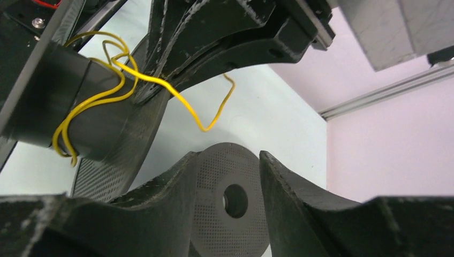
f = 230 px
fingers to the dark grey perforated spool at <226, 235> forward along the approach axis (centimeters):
1.4
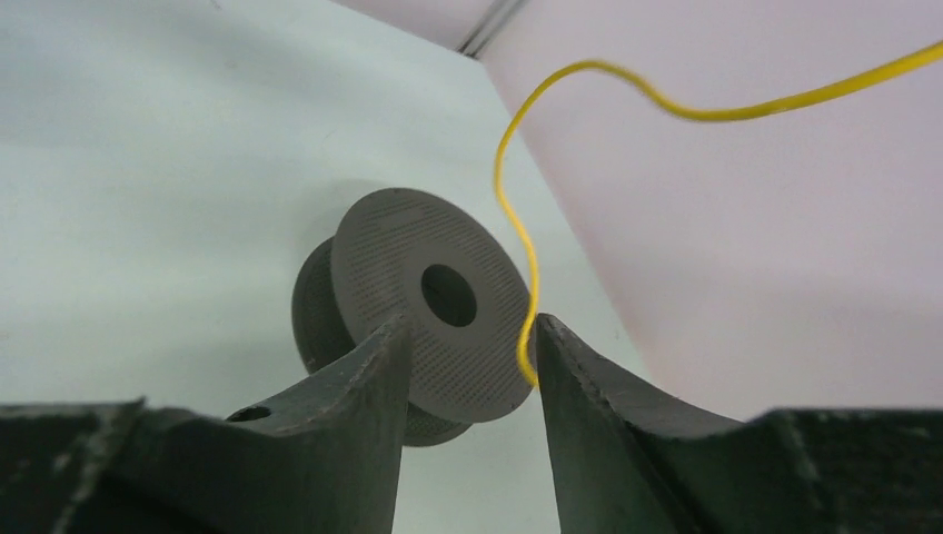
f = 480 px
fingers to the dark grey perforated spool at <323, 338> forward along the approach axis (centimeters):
9.7
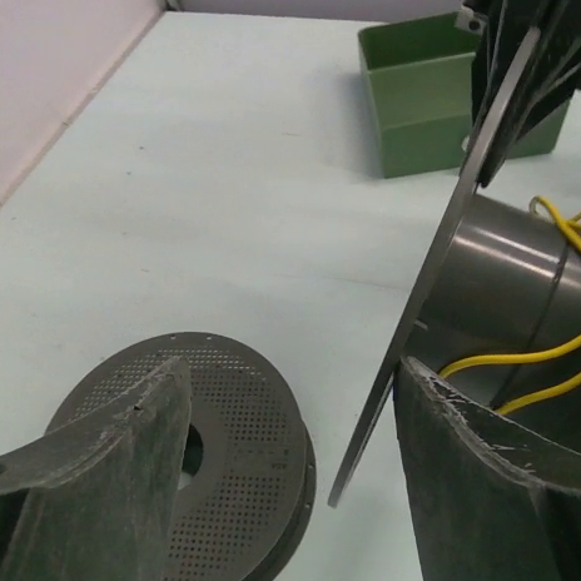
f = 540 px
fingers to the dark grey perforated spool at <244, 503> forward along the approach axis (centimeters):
4.3
